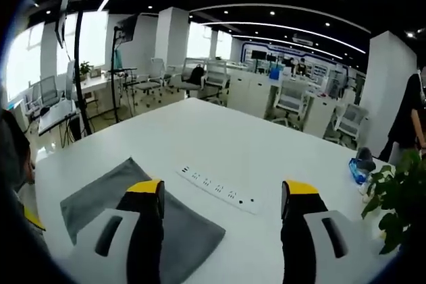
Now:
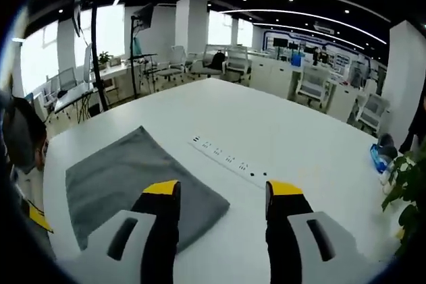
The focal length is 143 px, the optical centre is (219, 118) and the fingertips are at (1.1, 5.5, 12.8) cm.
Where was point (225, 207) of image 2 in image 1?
[221, 235]
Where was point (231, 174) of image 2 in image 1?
[222, 203]
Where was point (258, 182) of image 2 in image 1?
[247, 208]
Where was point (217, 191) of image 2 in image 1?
[211, 221]
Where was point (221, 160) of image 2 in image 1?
[211, 190]
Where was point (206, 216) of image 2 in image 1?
[205, 245]
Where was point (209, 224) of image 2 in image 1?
[207, 253]
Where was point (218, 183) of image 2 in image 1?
[211, 213]
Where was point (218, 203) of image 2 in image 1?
[214, 231]
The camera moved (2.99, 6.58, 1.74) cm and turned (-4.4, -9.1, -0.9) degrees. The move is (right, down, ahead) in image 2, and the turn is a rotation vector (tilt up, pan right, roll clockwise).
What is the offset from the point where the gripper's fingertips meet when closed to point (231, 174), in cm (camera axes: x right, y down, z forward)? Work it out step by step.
Same point in image 1: (222, 203)
Lens distortion: too large to triangulate
Estimated depth ≈ 32.5 cm
Right of the camera ≈ 3.1 cm
Down from the camera ≈ 13.4 cm
Offset = (right, down, depth) - fingertips = (3.1, 13.4, 32.5) - (1.1, 5.5, 12.8) = (2.0, 7.9, 19.7) cm
Would closing now pinch that exact spot? no
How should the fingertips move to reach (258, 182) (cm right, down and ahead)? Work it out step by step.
Same point in image 1: (247, 208)
Lens distortion: too large to triangulate
Estimated depth ≈ 30.4 cm
Right of the camera ≈ 9.2 cm
Down from the camera ≈ 15.0 cm
Offset = (right, down, depth) - fingertips = (9.2, 15.0, 30.4) - (1.1, 5.5, 12.8) = (8.1, 9.5, 17.6) cm
Would closing now pinch that exact spot? no
